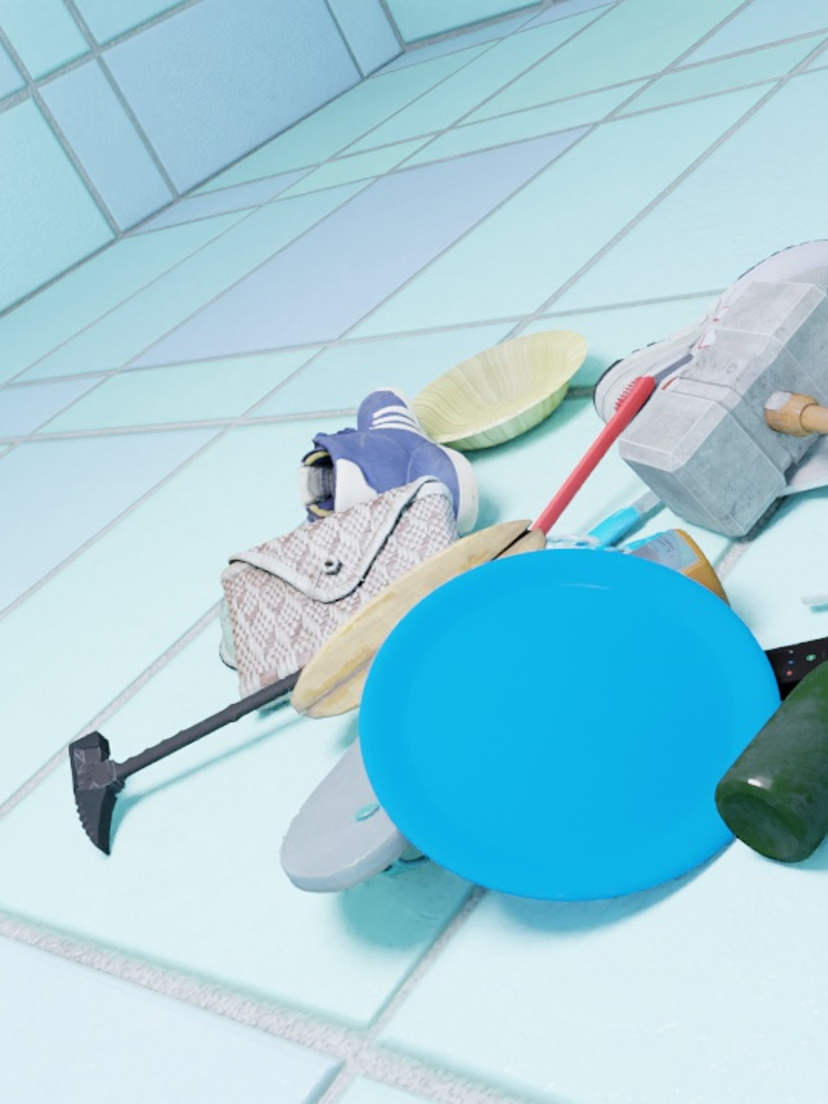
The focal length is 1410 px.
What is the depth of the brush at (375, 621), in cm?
91.5
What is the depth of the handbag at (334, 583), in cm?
100.6
